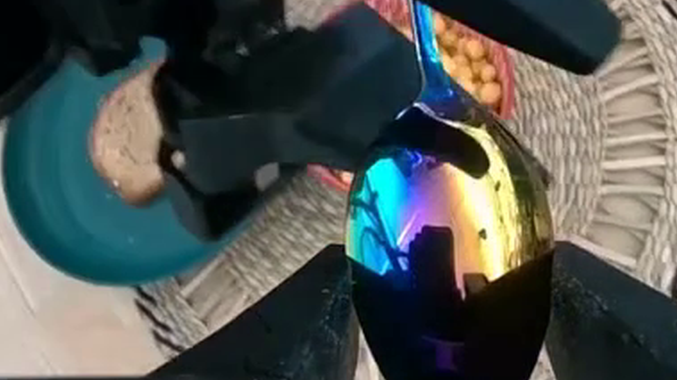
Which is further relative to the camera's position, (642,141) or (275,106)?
(642,141)

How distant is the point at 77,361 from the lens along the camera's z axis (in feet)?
1.262

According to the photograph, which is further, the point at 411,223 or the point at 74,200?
the point at 74,200

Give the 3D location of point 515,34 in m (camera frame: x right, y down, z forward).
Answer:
(0.026, -0.022, 0.080)

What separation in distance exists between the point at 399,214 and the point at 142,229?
0.313 m

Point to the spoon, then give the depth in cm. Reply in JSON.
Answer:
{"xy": [445, 227], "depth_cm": 8.9}

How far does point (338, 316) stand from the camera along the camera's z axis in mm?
83

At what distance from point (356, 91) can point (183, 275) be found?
0.271m

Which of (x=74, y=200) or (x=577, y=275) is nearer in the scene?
(x=577, y=275)

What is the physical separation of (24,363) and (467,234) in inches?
15.41

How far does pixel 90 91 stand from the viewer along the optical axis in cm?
39.9

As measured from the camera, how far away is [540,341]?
3.71 inches

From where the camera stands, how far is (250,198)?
0.180 m

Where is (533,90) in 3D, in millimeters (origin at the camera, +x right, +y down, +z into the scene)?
(116, -60, 332)

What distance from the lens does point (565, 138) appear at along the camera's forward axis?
321 millimetres

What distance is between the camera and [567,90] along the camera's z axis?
32.6 centimetres

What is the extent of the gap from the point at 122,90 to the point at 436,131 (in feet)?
1.110

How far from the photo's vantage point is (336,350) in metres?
0.082
